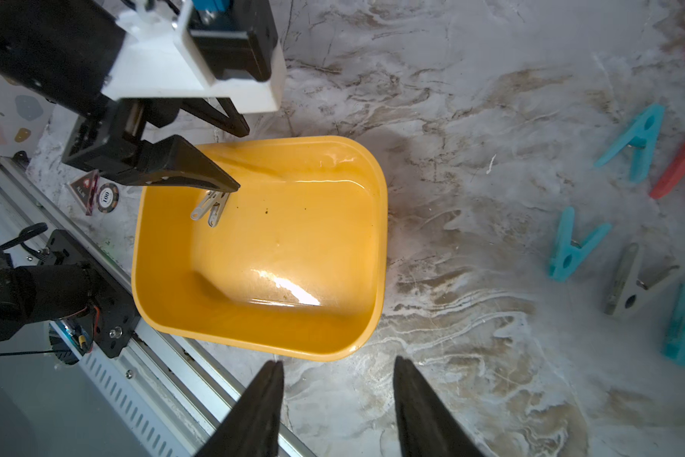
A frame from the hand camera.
- fingertips to the yellow storage box at pixel column 255, row 253 along approach axis: 17.9 cm
